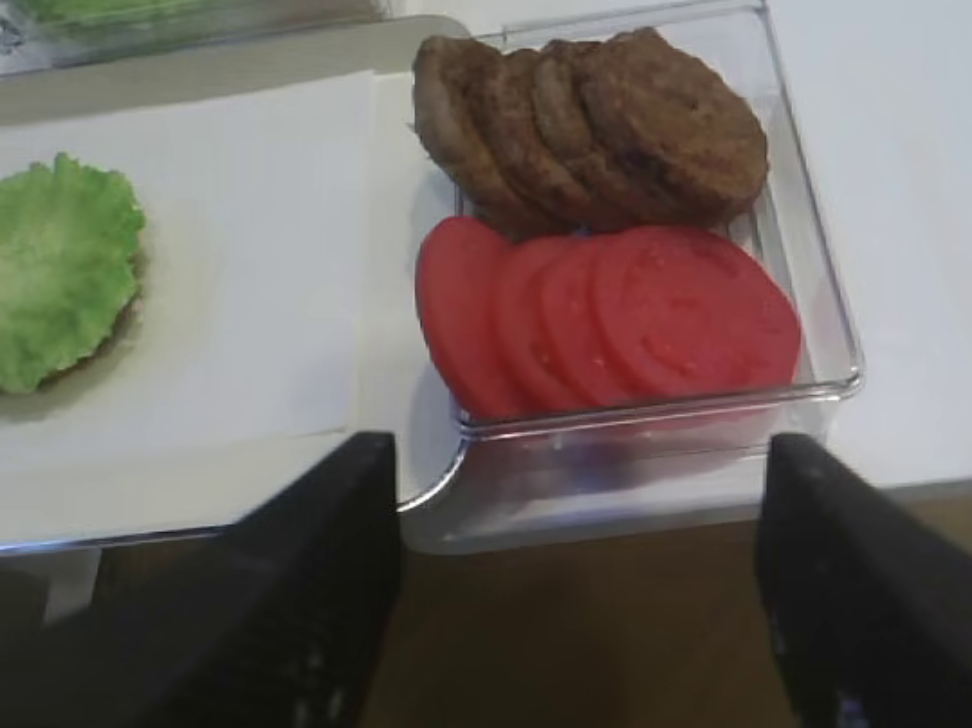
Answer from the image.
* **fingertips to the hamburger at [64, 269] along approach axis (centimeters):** 25.1
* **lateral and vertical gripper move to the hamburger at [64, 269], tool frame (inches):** left 8.5; down 2.0
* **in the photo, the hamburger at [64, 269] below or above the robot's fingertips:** above
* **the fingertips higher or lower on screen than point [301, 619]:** higher
